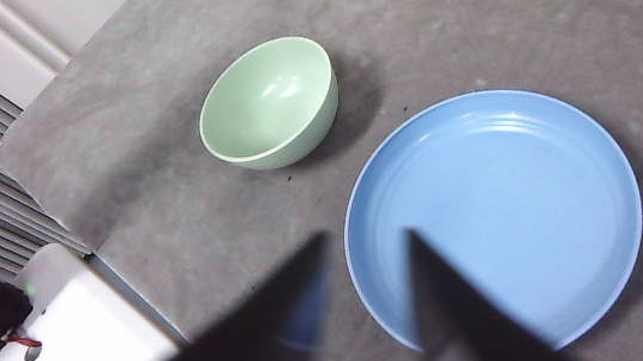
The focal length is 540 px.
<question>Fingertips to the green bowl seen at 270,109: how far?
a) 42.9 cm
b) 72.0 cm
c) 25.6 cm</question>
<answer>a) 42.9 cm</answer>
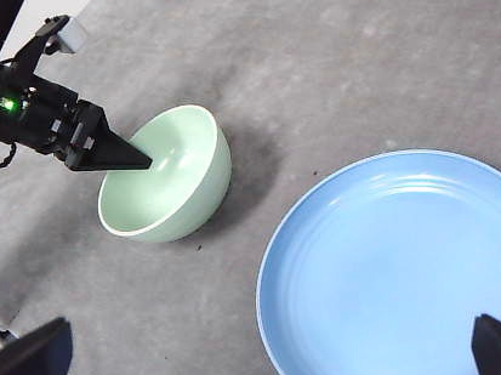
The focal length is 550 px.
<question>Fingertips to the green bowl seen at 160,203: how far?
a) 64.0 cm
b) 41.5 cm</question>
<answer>b) 41.5 cm</answer>
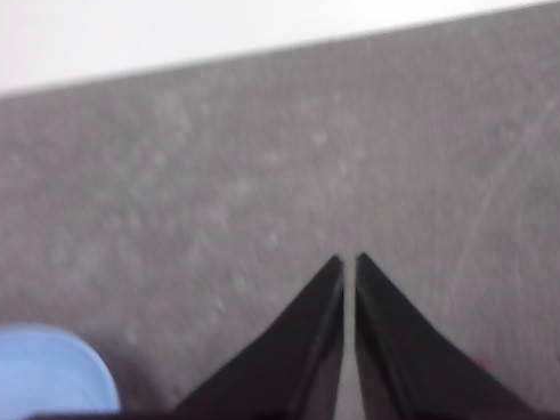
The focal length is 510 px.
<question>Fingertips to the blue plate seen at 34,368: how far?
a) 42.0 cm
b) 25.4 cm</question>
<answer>b) 25.4 cm</answer>
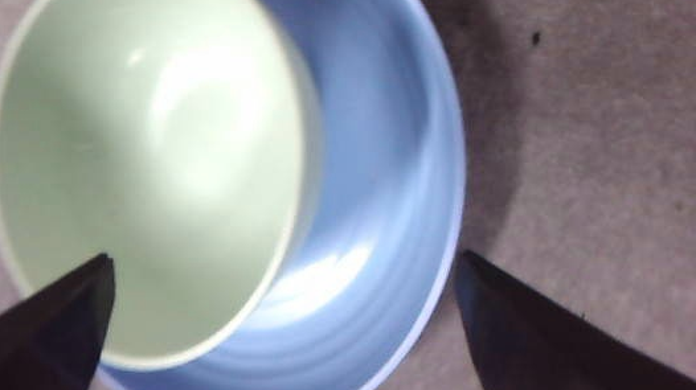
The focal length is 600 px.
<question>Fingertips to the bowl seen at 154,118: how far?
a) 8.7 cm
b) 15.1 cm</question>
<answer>b) 15.1 cm</answer>
